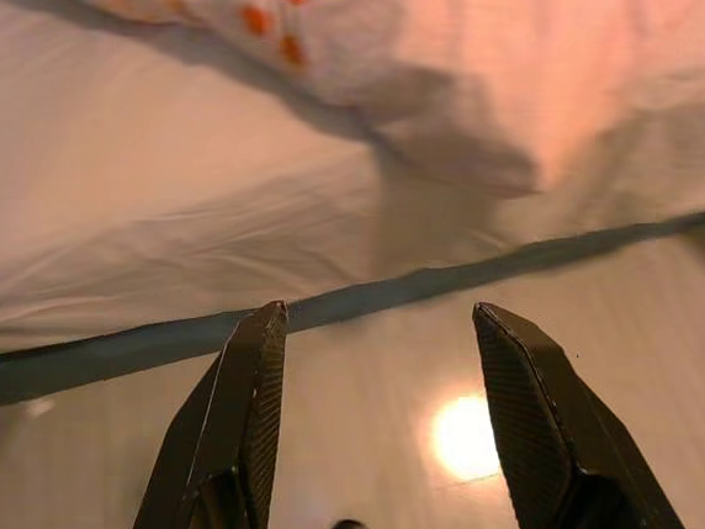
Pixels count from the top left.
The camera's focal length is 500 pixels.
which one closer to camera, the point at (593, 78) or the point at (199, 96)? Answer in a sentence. Measured from the camera, the closer of the point at (593, 78) and the point at (199, 96) is the point at (593, 78).
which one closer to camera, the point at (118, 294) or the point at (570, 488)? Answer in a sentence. Measured from the camera, the closer of the point at (118, 294) and the point at (570, 488) is the point at (570, 488).
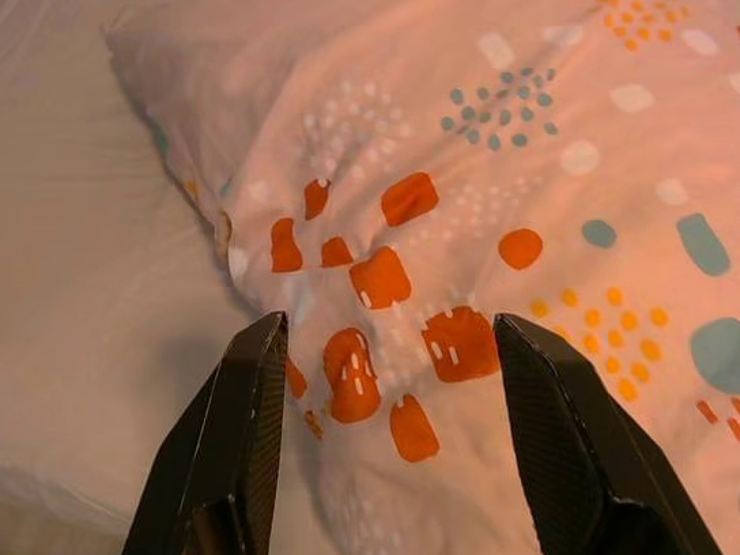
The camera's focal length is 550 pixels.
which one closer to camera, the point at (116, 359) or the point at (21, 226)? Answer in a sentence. Measured from the camera, the closer of the point at (116, 359) and the point at (21, 226) is the point at (116, 359).
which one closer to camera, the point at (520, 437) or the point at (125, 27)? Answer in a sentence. Measured from the camera, the closer of the point at (520, 437) and the point at (125, 27) is the point at (520, 437).
